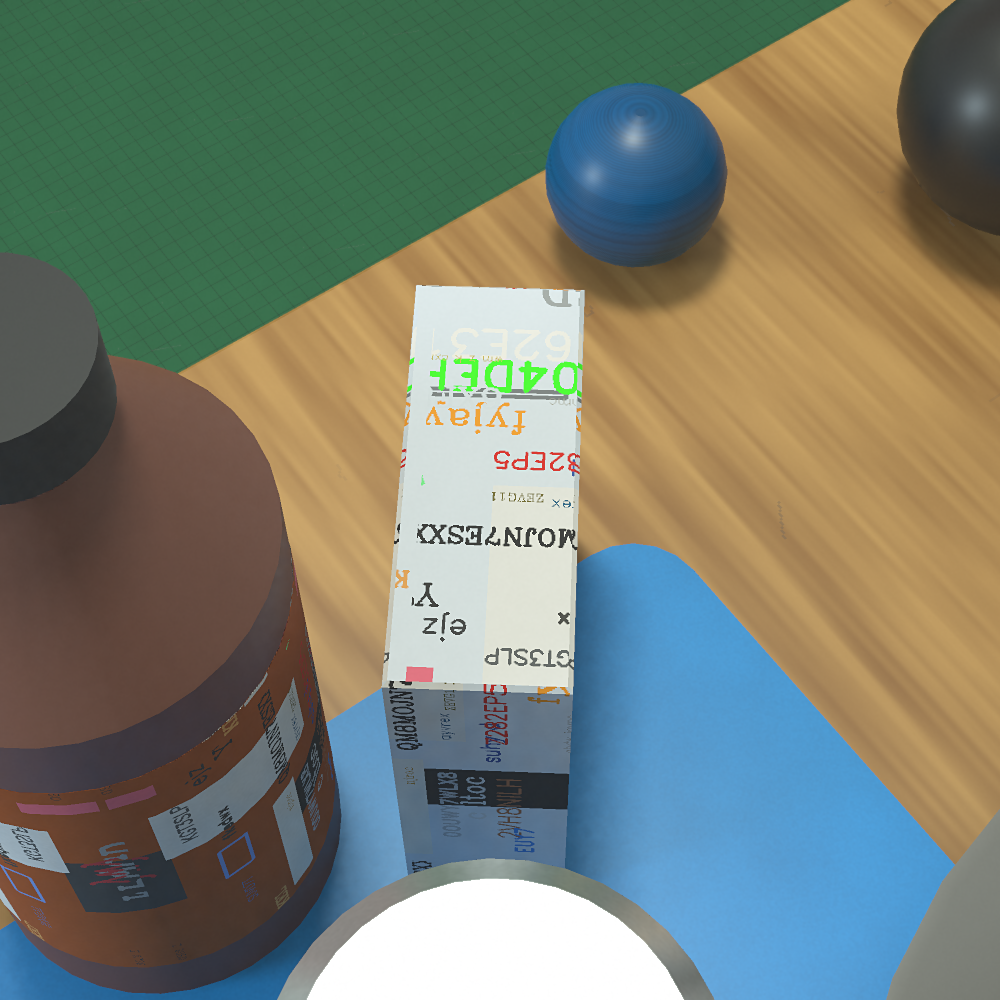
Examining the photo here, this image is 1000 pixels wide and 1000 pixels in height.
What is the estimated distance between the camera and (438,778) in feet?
1.057

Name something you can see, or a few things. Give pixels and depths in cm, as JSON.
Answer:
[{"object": "box", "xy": [486, 575], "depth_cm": 30.3}]

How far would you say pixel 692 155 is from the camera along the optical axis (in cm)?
41.1

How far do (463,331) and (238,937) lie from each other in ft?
0.370

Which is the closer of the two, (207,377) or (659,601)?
(659,601)

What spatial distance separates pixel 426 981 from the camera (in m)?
0.217

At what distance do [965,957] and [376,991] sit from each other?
6.15 inches

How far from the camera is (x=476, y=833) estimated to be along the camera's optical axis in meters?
0.342

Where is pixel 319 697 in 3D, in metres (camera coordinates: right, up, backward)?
(-0.031, -0.034, -0.334)

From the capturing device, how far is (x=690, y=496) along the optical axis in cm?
40.8

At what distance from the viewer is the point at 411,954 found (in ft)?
0.716

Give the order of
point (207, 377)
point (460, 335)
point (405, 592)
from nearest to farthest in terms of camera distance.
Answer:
point (405, 592) < point (460, 335) < point (207, 377)

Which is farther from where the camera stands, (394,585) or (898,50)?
(898,50)

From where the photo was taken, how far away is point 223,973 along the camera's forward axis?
13.84 inches

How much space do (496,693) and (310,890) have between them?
0.267 ft

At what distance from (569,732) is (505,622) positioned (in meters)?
0.021

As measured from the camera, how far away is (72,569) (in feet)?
0.830

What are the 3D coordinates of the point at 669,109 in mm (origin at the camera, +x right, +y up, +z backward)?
(36, 83, -413)
